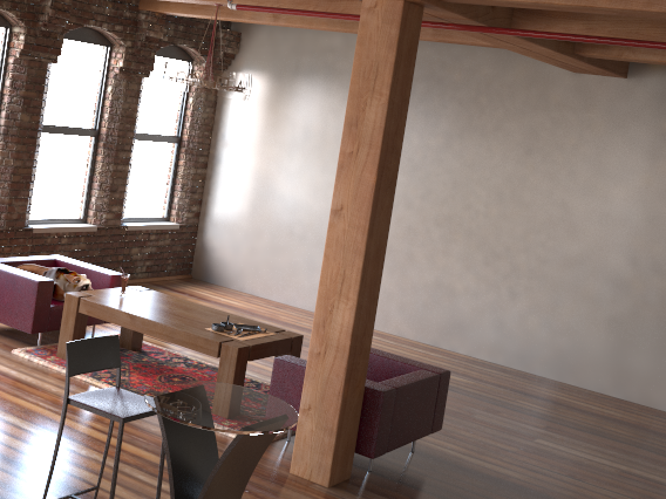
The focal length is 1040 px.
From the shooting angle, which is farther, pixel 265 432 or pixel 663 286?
pixel 663 286

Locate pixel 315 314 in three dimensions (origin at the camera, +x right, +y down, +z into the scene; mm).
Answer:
(-112, 409, 6706)

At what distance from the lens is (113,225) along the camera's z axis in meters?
11.6

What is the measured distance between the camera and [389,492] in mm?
6838

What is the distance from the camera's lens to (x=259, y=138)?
12.5 meters

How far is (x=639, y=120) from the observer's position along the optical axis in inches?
404

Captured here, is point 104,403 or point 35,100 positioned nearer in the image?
point 104,403

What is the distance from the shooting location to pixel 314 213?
12.1 metres

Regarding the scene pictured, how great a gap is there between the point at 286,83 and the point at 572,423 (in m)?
5.23

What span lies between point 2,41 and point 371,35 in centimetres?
497

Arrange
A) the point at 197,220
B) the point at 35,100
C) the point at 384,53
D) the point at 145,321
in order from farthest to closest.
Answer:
the point at 197,220, the point at 35,100, the point at 145,321, the point at 384,53

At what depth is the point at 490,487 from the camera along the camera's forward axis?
7273 mm

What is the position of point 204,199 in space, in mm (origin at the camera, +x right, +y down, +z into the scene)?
(-1604, -619, 12925)

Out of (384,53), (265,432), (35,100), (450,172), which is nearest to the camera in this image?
(265,432)

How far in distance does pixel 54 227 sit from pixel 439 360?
166 inches

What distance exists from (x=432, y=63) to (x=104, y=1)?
360 cm

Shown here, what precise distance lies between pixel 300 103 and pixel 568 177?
3287 millimetres

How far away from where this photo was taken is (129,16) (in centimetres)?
1103

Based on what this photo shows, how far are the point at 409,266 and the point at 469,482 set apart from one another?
4.46 m

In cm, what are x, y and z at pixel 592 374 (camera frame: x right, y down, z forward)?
(254, 120, 1062)

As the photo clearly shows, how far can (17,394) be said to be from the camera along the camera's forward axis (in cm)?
743

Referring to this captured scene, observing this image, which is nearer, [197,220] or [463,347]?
[463,347]

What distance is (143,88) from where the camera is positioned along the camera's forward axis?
11835 mm
